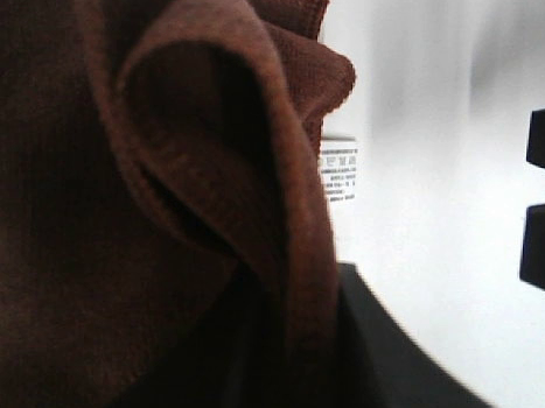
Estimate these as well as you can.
Camera-to-pixel (323, 136) range?
A: 39.0 cm
B: 21.0 cm
C: 134.6 cm
D: 72.5 cm
B
what depth is pixel (452, 279) at
A: 28.2 cm
B: 14.0 cm
C: 7.0 cm
D: 56.6 cm
A
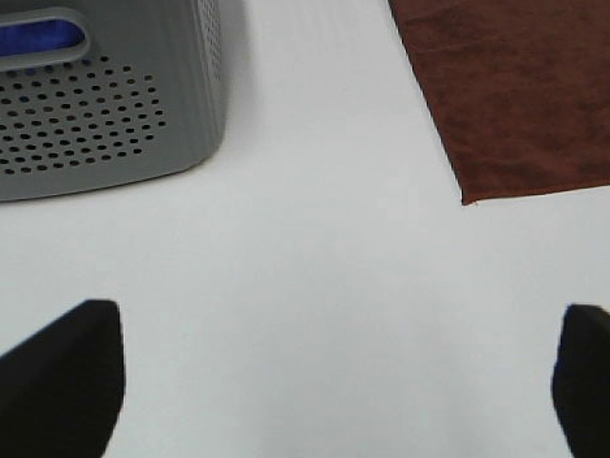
Camera-to-pixel (245, 175) range?
A: 23.8 cm
B: 16.7 cm
C: 34.0 cm
D: 48.5 cm
D
what depth is pixel (202, 31) at
A: 56.5 cm
B: 79.2 cm
C: 40.2 cm
D: 28.7 cm
C
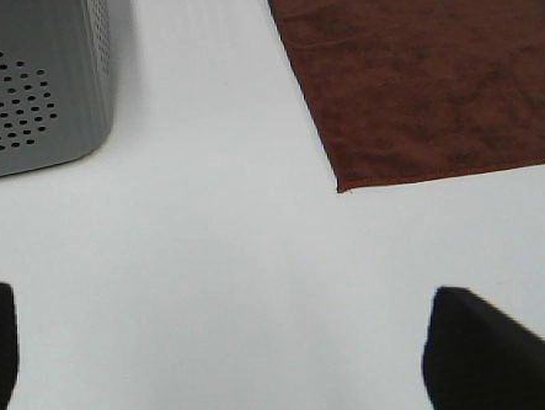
Camera-to-pixel (179, 282) range?
A: 41.3 cm
B: 77.7 cm
A
what depth is pixel (543, 253) at
A: 81.3 cm
B: 44.7 cm
C: 268.5 cm
D: 147.7 cm
B
